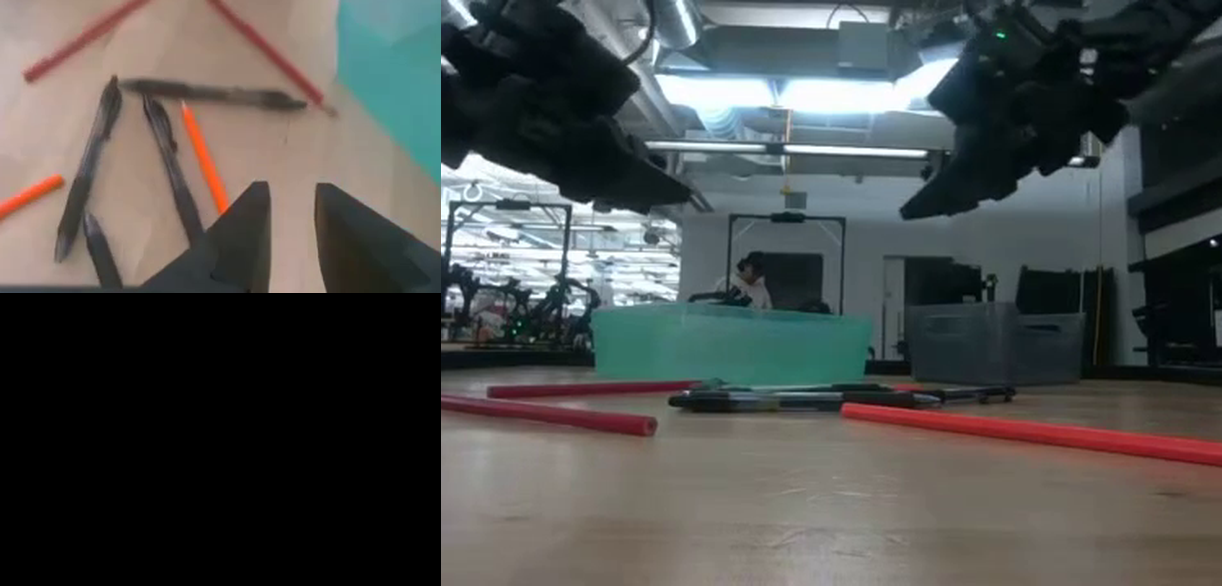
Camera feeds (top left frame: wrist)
To bring the tool in line with the pens seen at (176, 168), nudge it left.
Along the tool axis, the pens seen at (176, 168) sits beyond the tool tip by 156 millimeters.
